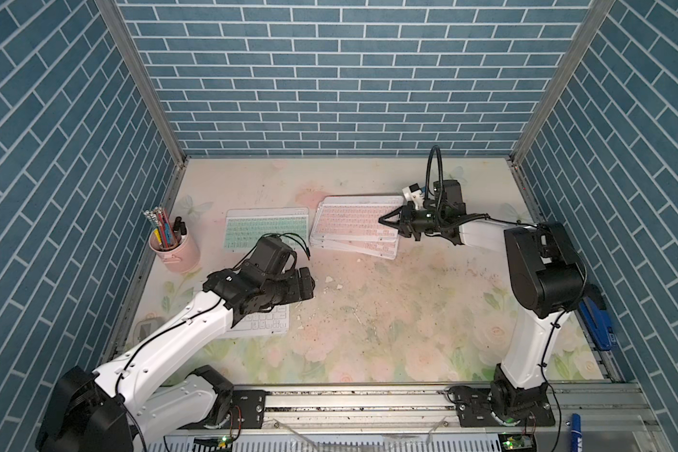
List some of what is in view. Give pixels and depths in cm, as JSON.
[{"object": "coloured pens bundle", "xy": [168, 234], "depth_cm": 88.6}, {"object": "aluminium front rail", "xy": [423, 410], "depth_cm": 76.6}, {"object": "blue stapler", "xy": [595, 319], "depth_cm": 88.7}, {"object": "pink pen cup", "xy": [185, 257], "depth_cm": 90.7}]
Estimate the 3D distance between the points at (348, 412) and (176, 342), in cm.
46.4
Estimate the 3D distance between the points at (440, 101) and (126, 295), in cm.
106.2
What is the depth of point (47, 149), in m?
0.688
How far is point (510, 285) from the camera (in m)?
0.582
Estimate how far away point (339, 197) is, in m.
1.081
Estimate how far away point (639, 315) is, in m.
0.777
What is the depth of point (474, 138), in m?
1.220
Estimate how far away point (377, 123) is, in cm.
116.5
